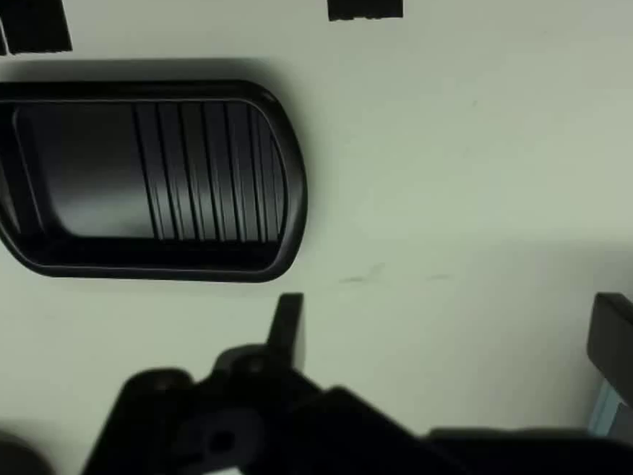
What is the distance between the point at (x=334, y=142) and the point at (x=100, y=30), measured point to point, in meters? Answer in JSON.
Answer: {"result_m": 0.182}
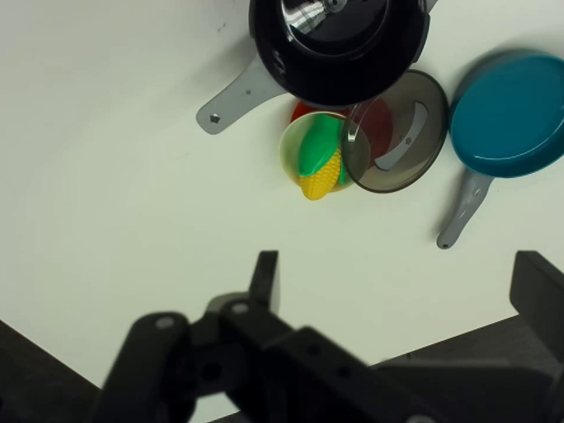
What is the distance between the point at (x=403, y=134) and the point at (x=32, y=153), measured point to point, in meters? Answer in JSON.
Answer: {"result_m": 0.368}
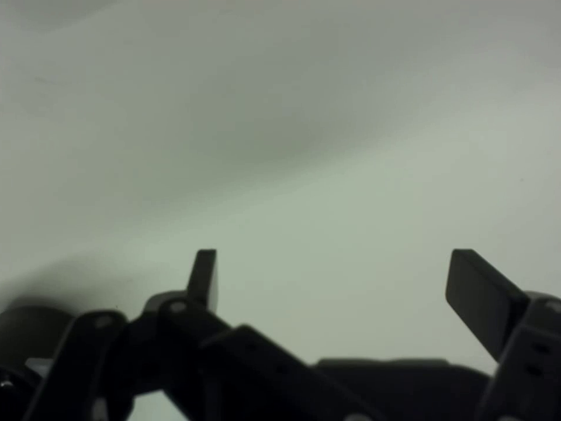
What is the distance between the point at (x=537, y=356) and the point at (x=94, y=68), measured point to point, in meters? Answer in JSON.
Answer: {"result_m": 0.291}
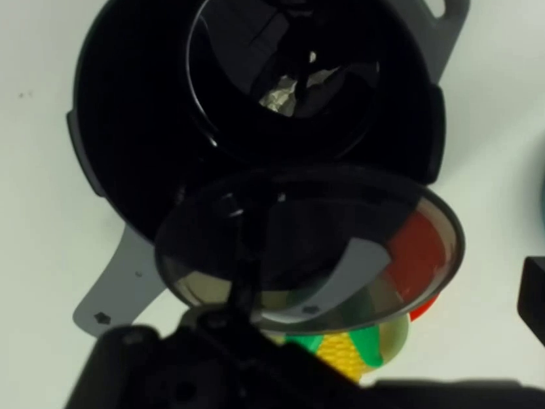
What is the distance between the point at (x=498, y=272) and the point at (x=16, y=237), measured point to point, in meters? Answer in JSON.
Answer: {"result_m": 0.281}
